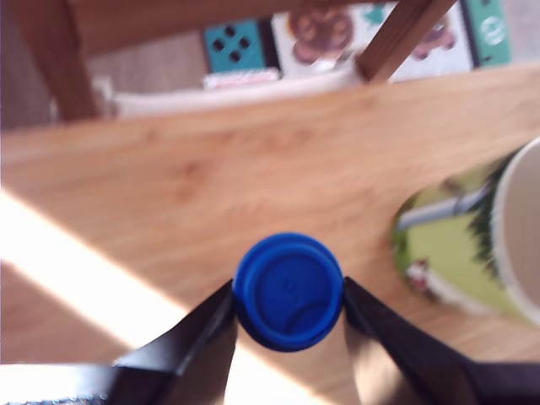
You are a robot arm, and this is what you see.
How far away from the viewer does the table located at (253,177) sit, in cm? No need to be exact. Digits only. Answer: 21
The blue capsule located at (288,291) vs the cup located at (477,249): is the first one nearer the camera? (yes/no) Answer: yes
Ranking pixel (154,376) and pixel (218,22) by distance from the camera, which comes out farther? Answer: pixel (218,22)
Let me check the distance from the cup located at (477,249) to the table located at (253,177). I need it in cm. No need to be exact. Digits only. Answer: 11
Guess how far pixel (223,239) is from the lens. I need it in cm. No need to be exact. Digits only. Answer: 20
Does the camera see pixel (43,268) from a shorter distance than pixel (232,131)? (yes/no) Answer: yes
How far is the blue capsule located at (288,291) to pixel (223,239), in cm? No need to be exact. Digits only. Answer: 9
